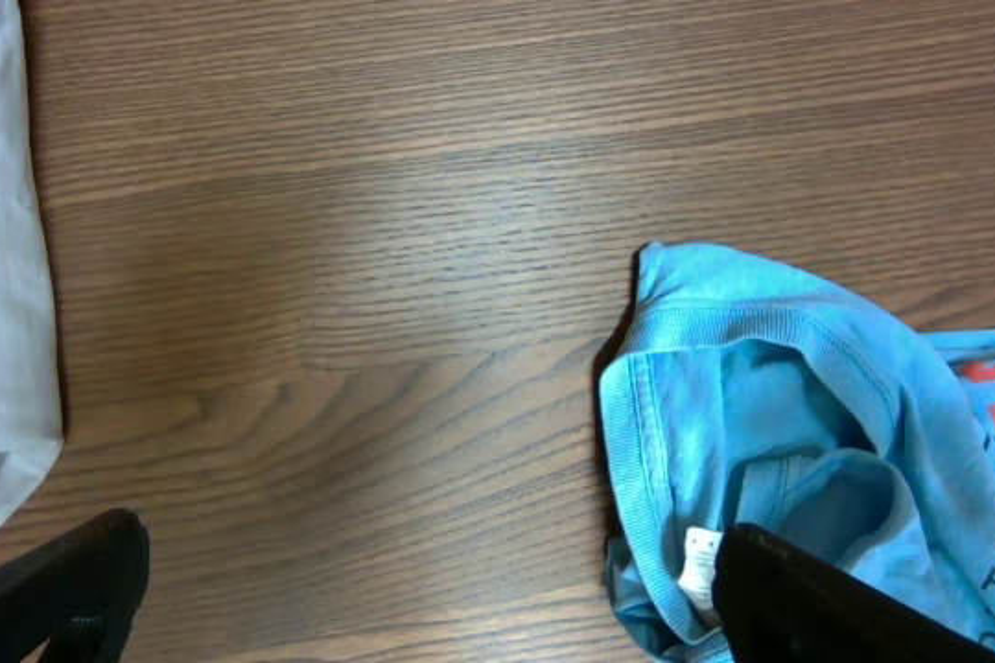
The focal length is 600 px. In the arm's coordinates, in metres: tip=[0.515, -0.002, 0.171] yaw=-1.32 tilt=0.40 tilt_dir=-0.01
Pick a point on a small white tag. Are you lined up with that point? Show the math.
Small white tag: at (701, 546)
Spot straight below the gripper: (391, 380)
Error right in the picture ~ 0.127 m
Error up in the picture ~ -0.065 m
Picture right, in the arm's axes = (cos(yaw), sin(yaw)) = (cos(-1.32), sin(-1.32)) = (0.248, -0.969)
Picture up, in the arm's axes = (-sin(yaw), cos(yaw)) = (0.969, 0.248)
Move = error right * picture right + error up * picture up = 0.127 * (0.248, -0.969) + (-0.065) * (0.969, 0.248) = (-0.031, -0.139) m
Target = tip + move = (0.515, -0.002) + (-0.031, -0.139) = (0.484, -0.141) m
Length of the move = sqrt((-0.031)**2 + (-0.139)**2) = 0.142 m
Lined up (within 0.02 m)? 0.142 >= 0.02, so no
